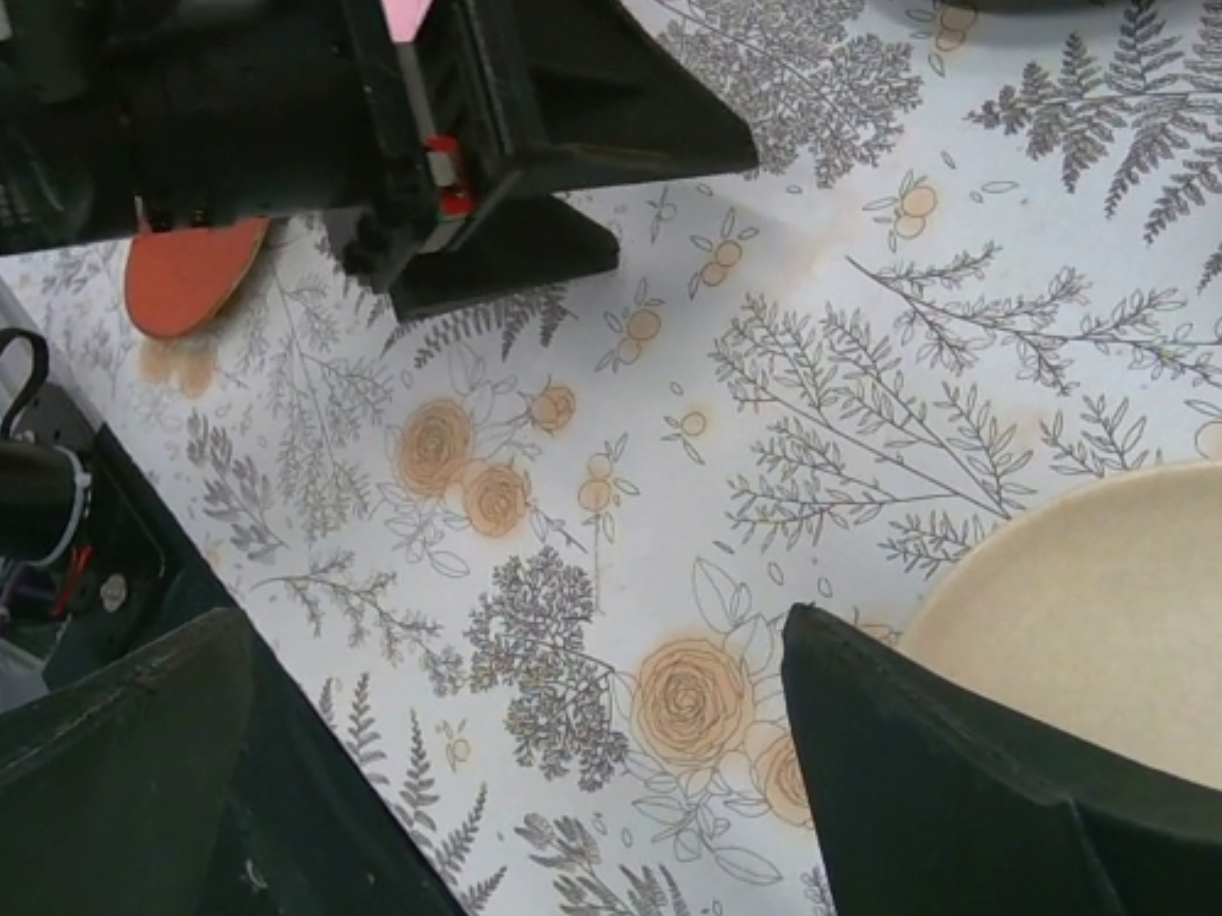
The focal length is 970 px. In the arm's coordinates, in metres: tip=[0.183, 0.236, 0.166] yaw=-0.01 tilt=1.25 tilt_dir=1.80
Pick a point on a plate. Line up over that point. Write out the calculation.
Plate: pixel (1130, 615)
Where the gripper would land: (842, 704)
Error right in the picture ≈ 0.073 m
Error up in the picture ≈ 0.017 m
Picture right, in the arm's axes = (cos(yaw), sin(yaw)) = (cos(-0.01), sin(-0.01)) = (1.000, -0.010)
Picture up, in the arm's axes = (-sin(yaw), cos(yaw)) = (0.010, 1.000)
Move = error right · picture right + error up · picture up = 0.073 · (1.000, -0.010) + 0.017 · (0.010, 1.000) = (0.073, 0.016) m
New position = tip + move = (0.183, 0.236) + (0.073, 0.016) = (0.256, 0.252) m
Distance to move = √(0.073² + 0.016²) = 0.075 m
Already lined up (within 0.02 m)? 0.075 ≥ 0.02, so no
